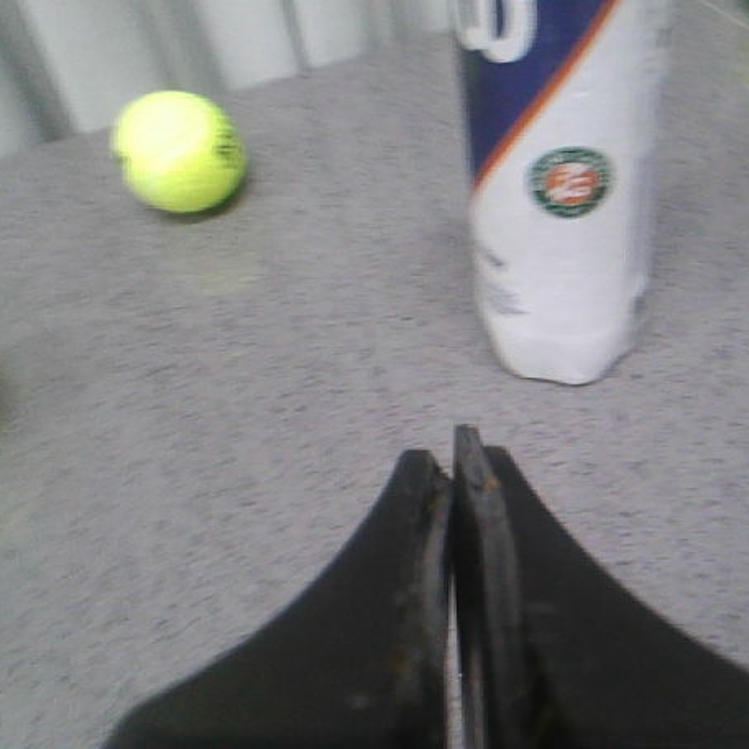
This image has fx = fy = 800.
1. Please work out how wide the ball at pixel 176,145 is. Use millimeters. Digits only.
66
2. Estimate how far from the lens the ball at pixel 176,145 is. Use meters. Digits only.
0.441
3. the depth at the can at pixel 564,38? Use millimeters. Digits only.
233
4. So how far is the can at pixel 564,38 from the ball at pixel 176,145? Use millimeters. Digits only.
276
